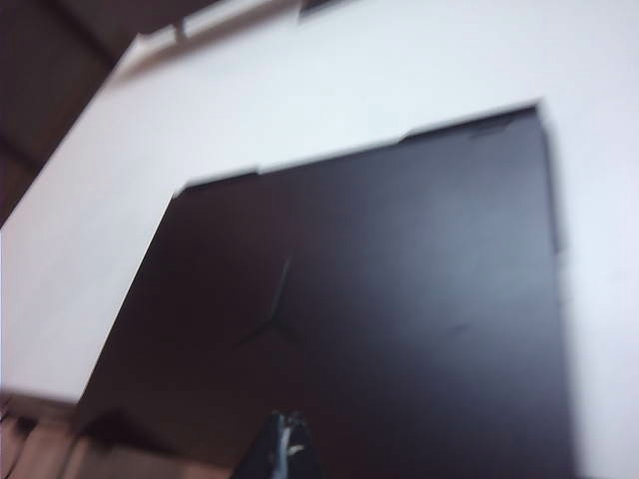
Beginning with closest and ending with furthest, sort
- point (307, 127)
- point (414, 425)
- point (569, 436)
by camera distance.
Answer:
point (569, 436), point (414, 425), point (307, 127)

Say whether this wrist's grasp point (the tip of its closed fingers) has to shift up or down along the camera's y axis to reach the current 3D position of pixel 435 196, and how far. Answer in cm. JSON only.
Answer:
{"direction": "up", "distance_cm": 6.6}

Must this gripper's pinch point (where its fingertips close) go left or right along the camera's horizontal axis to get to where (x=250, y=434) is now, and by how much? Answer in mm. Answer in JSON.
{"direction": "left", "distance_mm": 37}

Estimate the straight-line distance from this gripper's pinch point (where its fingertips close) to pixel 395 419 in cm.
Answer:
16.2

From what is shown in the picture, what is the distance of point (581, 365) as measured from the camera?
226 millimetres

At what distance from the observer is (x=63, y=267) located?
22.71 inches

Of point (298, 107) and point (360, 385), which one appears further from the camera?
point (298, 107)

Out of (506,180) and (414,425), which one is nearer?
(414,425)

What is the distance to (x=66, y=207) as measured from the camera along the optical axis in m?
0.686

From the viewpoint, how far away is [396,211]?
0.322m

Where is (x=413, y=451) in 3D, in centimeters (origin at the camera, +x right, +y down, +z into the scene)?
(4.4, 10.5, 22.5)

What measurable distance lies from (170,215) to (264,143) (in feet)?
0.422

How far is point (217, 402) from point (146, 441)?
61 mm

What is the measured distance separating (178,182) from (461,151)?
36.1 centimetres

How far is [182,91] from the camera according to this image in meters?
0.725

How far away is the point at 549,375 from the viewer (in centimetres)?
21.5

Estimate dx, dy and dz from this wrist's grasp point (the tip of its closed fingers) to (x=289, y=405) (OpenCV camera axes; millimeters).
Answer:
(-13, 65, 180)

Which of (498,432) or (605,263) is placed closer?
(498,432)

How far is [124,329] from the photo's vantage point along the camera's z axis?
402mm

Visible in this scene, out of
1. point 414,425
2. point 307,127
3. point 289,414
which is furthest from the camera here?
point 307,127

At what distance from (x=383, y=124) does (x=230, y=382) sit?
261mm

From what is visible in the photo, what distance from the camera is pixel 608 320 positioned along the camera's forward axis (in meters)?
0.232

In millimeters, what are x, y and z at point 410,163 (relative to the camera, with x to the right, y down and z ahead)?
(64, -56, 342)

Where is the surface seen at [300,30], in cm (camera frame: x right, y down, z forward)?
(-3.5, -28.9, 63.3)

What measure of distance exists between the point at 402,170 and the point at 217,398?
0.209 meters

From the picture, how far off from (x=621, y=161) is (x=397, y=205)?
14.0 cm

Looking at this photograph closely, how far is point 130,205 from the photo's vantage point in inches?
22.98
